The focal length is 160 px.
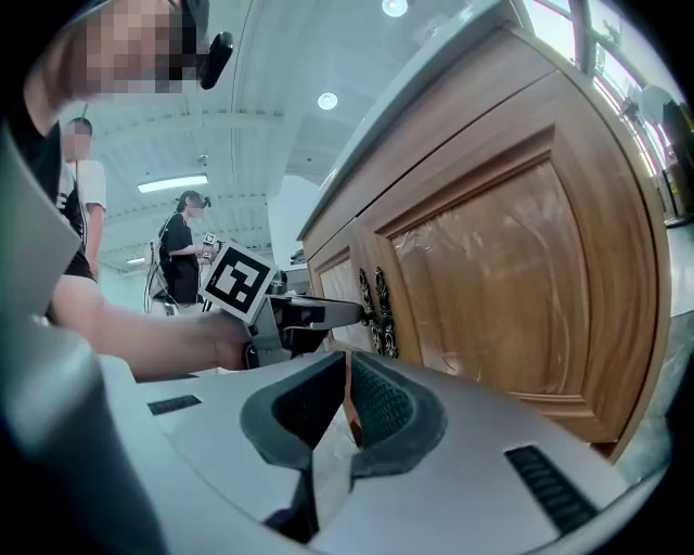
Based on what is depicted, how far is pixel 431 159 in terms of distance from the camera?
12.9 cm

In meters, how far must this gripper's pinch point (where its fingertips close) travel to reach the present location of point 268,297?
0.090

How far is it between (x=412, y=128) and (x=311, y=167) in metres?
7.093

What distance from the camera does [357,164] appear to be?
0.219m

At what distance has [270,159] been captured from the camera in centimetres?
232.3

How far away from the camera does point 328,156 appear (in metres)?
5.480

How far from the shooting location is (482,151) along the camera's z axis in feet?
0.296

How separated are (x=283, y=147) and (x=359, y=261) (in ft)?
8.732

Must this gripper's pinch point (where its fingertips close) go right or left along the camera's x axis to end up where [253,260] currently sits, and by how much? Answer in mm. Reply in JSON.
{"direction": "left", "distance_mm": 91}

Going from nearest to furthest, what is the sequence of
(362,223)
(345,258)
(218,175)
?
(362,223) → (345,258) → (218,175)

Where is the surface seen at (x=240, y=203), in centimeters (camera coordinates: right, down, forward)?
(-237.6, -149.1, 305.0)

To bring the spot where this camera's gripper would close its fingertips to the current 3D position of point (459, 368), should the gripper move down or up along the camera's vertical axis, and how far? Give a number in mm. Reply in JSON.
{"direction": "down", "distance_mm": 52}

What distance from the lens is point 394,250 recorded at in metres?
0.199

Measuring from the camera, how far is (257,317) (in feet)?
0.484

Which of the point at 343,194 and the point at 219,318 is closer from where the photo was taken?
the point at 219,318

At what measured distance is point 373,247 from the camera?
0.222 metres

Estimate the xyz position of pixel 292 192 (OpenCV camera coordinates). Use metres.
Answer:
(-1.404, -1.957, 3.713)

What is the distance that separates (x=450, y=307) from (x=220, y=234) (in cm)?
576.8

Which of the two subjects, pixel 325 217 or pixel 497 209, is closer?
pixel 497 209

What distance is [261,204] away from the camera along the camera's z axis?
3298 mm

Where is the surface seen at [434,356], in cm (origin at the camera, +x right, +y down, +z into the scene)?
(10.1, 10.1, 16.9)

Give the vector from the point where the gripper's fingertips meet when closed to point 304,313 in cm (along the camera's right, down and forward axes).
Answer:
(-4.4, -0.5, 7.2)

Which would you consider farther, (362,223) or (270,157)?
(270,157)

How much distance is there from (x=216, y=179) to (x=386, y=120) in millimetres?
3593

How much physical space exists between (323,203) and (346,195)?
0.263 ft

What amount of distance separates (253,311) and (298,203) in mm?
4157

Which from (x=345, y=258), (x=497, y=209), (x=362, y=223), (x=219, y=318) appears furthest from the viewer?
(x=345, y=258)
